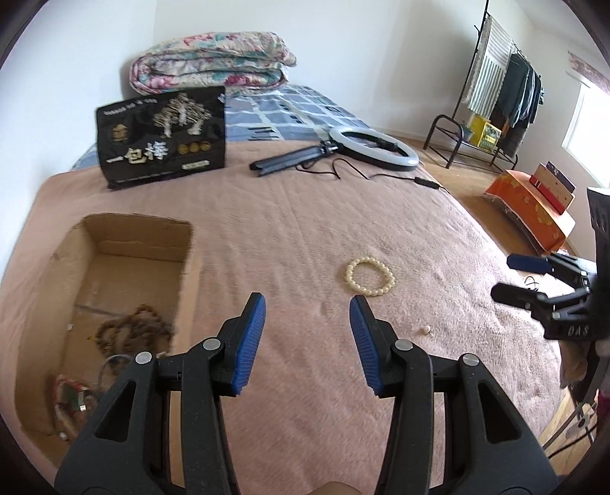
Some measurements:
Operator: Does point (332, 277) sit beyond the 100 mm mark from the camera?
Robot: Yes.
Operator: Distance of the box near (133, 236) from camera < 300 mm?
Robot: Yes.
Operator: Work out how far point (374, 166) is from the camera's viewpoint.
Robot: Its depth is about 494 mm.
